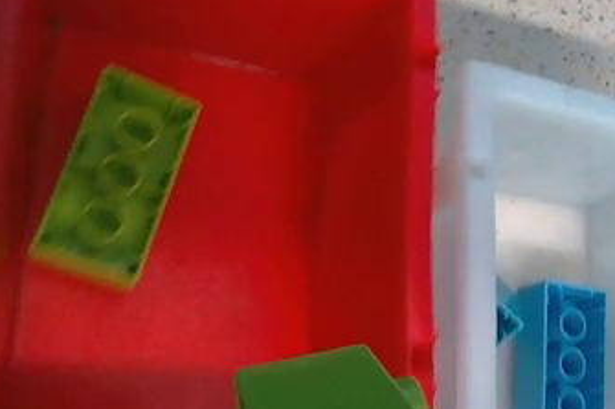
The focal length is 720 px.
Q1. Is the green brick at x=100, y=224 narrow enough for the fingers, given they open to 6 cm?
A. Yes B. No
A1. A

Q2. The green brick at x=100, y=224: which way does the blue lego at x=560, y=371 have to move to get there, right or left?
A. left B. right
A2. A

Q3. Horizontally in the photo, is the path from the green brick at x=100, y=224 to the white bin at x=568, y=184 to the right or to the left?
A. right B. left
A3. A

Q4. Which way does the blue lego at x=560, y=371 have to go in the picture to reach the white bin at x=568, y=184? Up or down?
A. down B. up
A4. B

